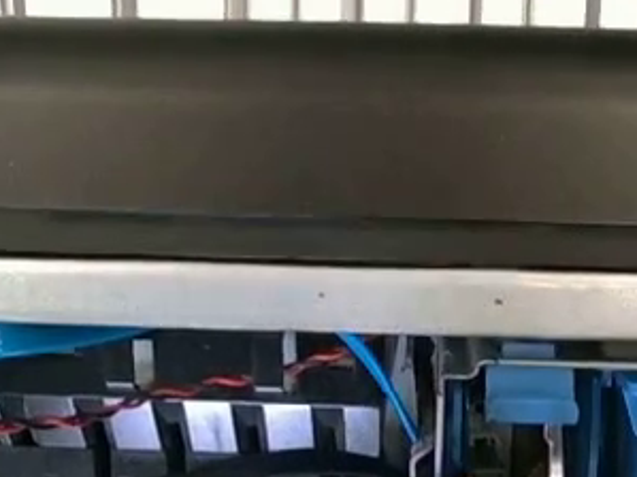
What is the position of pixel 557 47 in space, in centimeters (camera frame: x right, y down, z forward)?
(3.7, -3.0, 13.1)

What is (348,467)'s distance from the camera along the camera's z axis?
21.7cm

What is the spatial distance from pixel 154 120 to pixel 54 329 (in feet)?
0.144

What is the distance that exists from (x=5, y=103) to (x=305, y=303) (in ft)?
0.183

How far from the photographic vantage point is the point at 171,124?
0.444 ft

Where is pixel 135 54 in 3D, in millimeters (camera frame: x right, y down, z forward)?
(-28, -28, 138)

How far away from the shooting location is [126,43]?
14.0cm

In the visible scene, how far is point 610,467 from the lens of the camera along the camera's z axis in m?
0.191

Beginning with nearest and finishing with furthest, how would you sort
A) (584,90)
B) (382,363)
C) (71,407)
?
1. (584,90)
2. (382,363)
3. (71,407)

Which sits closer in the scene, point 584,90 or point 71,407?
point 584,90

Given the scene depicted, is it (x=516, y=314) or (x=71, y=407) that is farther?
(x=71, y=407)

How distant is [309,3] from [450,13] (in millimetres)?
50

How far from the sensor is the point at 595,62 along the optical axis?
0.129 m

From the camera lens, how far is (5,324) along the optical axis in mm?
154

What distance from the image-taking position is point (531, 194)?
0.420 feet

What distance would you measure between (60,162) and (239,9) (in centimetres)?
18.6

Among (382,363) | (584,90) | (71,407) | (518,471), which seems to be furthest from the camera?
(71,407)

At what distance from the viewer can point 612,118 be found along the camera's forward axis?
12.6 cm

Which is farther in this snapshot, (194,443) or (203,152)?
(194,443)

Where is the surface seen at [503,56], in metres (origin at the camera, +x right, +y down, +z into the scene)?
(0.029, -0.028, 0.131)

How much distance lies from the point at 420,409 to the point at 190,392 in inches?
2.23

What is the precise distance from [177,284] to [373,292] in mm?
32

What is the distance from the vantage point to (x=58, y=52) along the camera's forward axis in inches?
5.51
